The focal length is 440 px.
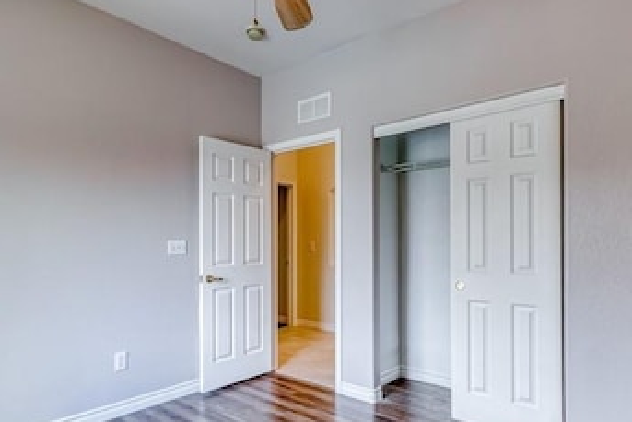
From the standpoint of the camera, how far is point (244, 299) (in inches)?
151

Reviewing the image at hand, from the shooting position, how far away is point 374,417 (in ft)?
9.95

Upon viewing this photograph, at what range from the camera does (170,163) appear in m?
3.44

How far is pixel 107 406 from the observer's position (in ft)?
9.53

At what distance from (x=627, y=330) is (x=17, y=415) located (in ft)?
11.4

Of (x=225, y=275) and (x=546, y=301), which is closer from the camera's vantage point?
(x=546, y=301)

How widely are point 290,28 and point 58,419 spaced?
108 inches

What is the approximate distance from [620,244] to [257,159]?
2.75m

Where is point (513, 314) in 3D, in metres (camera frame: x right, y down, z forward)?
(1.20, 0.66, 2.77)

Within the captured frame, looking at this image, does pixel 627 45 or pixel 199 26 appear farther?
pixel 199 26

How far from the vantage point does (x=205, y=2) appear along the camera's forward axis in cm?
298

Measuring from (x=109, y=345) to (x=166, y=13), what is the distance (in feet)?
7.69

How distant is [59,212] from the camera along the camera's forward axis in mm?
2768

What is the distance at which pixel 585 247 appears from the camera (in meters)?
2.49

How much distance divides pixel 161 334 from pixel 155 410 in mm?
546

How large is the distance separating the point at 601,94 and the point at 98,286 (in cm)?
325

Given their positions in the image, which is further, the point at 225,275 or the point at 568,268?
the point at 225,275

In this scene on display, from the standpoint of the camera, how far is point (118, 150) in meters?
3.11

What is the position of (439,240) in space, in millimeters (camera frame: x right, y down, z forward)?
(1022, 272, 3797)

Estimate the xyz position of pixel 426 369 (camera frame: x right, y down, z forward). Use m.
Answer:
(0.93, 1.39, 3.78)

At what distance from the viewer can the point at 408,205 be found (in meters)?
4.00
